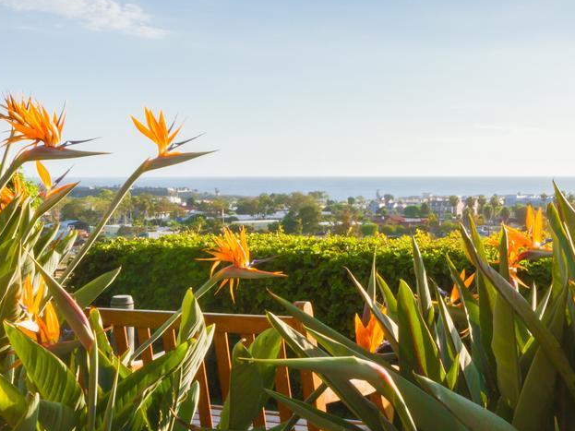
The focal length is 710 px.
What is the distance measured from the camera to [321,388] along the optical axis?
1.67m

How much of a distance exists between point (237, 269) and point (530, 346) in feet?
2.45

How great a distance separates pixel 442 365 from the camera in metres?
1.16

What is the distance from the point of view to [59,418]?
1186mm

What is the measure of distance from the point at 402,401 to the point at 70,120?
1028mm

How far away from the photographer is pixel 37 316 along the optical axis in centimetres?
150

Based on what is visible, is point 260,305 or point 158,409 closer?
point 158,409

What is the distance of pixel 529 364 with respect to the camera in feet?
3.60

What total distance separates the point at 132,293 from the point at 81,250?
4605mm

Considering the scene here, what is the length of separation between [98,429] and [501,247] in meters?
0.78

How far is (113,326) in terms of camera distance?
316 cm

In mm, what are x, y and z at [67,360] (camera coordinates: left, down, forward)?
(503, 338, 1755)

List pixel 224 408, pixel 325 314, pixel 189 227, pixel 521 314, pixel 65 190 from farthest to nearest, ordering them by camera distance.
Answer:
1. pixel 189 227
2. pixel 325 314
3. pixel 65 190
4. pixel 224 408
5. pixel 521 314

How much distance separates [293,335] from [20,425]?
0.44 meters

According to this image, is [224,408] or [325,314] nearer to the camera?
[224,408]

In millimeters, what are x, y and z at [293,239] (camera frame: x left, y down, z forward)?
(-63, 191, 5700)

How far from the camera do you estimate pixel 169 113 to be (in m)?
1.53

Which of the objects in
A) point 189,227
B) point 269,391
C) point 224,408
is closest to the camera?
point 269,391

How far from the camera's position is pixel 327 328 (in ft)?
4.00

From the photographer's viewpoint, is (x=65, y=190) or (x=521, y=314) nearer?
(x=521, y=314)

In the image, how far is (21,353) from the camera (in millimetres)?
1247

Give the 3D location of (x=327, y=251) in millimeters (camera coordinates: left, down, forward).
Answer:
(-298, 262, 5189)

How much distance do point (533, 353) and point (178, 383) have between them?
2.19 feet
